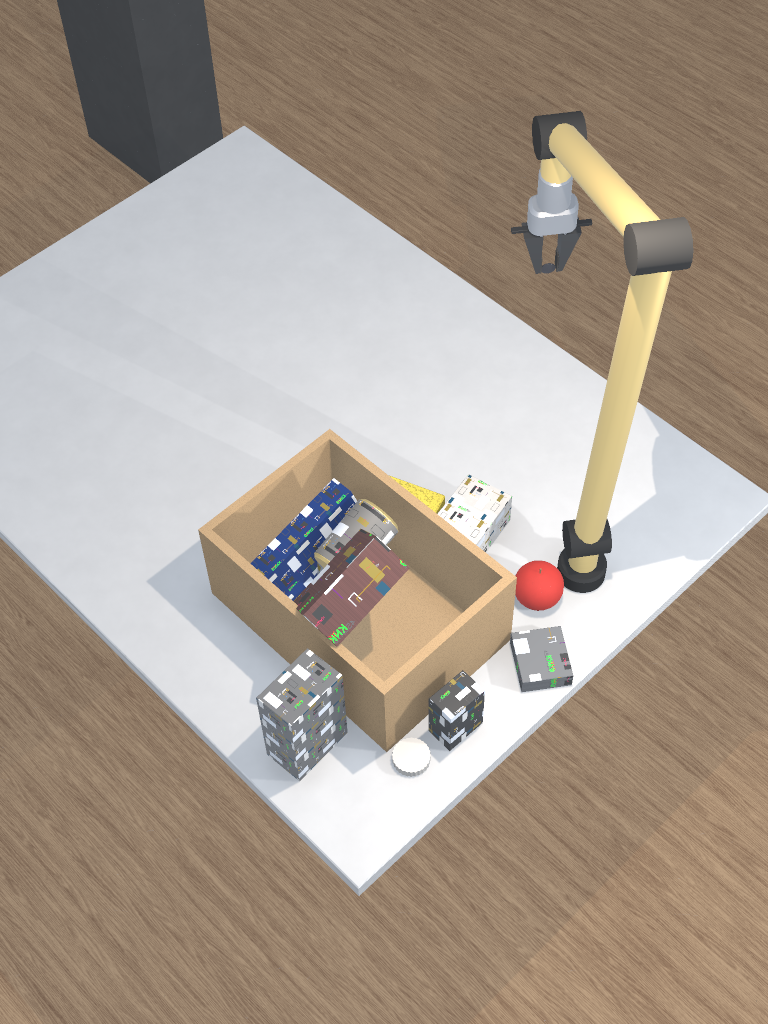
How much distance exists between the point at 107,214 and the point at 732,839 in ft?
5.650

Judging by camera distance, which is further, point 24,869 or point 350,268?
point 24,869

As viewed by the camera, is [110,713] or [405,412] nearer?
[405,412]

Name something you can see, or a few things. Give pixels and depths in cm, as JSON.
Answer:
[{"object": "cap", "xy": [411, 757], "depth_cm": 202.7}]

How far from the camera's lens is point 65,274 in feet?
8.578

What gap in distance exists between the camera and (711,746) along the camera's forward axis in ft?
9.838

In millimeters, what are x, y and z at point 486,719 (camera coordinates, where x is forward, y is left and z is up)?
(2074, -147, -298)

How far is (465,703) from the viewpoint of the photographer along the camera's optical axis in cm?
197.9

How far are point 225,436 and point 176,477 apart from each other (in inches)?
4.40

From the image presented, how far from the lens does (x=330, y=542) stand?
6.755 feet

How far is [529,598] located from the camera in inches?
84.03

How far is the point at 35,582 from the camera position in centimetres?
327.1

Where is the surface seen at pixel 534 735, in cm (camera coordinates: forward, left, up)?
(302.2, -31.5, -46.8)

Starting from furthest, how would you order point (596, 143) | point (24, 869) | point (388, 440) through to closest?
point (596, 143) → point (24, 869) → point (388, 440)

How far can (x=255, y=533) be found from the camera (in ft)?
7.115

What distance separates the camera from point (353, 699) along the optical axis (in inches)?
79.30

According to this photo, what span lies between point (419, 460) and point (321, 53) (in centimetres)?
241.1

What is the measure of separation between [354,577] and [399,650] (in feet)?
0.776
